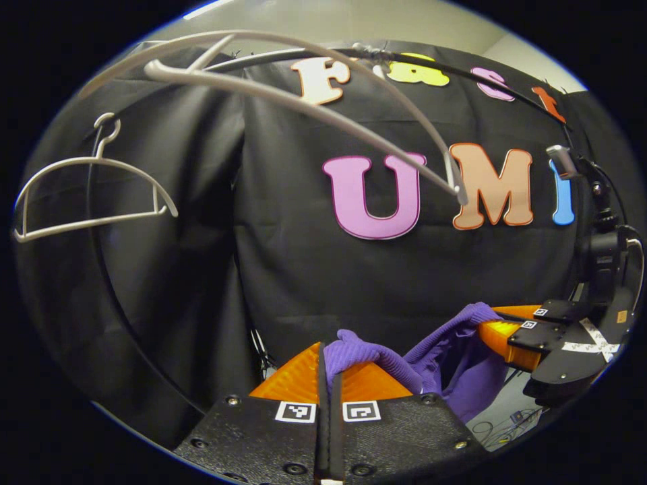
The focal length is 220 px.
Camera-to-surface at (226, 259) range?
68.4 cm
How far is the surface at (149, 232) from where the picture was taken?
40.2 cm
Camera-to-surface at (482, 217) range?
50.3 cm
Is the surface at (404, 176) or is the surface at (377, 331) the farther one from the camera?
the surface at (377, 331)
If I'm looking through this camera, how far away is the surface at (344, 379)?
8.8 cm
Checking: how far is the surface at (218, 272) from my camera right now?
64.1 cm
Q: distance between the surface at (218, 272) and the surface at (482, 217)?
84.1 cm
